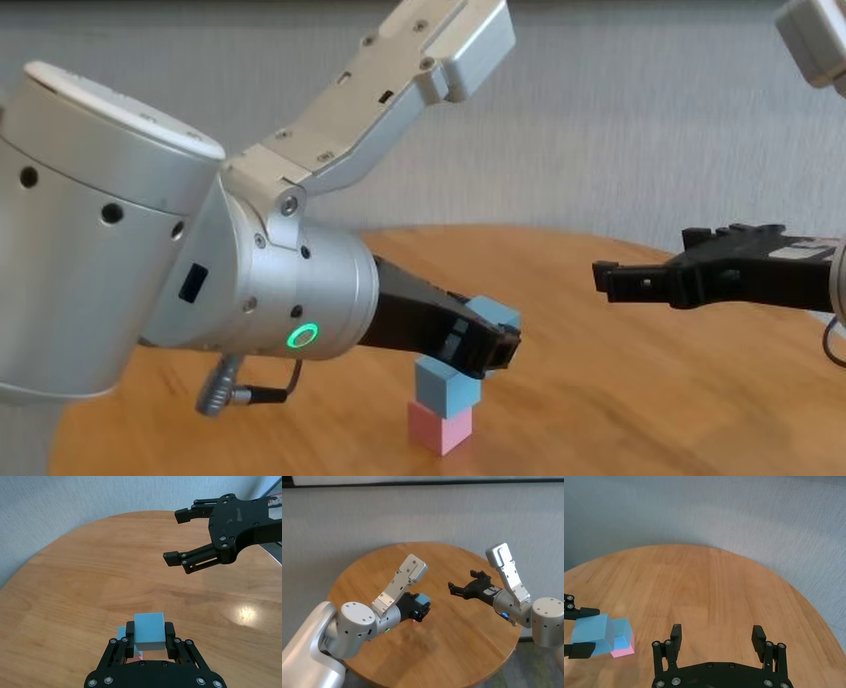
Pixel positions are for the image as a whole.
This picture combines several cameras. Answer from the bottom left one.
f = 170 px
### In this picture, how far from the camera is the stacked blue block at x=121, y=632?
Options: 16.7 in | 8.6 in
8.6 in

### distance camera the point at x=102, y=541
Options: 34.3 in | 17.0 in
17.0 in

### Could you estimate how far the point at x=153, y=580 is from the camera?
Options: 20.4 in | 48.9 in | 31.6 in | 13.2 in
13.2 in

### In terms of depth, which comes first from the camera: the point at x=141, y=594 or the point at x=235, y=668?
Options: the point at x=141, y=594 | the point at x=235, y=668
the point at x=235, y=668

